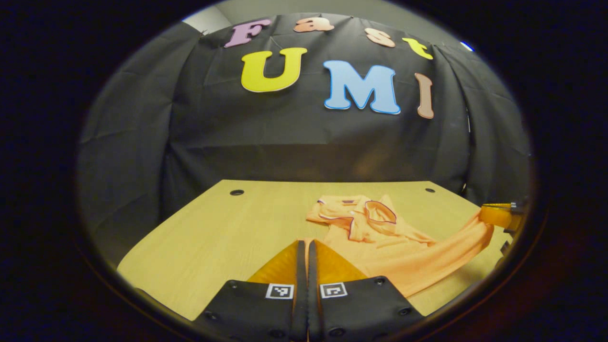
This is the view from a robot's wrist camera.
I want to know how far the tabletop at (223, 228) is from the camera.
33.3 cm.
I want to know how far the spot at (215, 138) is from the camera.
67.8 cm.
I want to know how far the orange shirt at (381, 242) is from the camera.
27.3 cm.
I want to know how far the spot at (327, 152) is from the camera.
67.9 cm.
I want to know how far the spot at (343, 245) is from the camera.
27.6 cm.
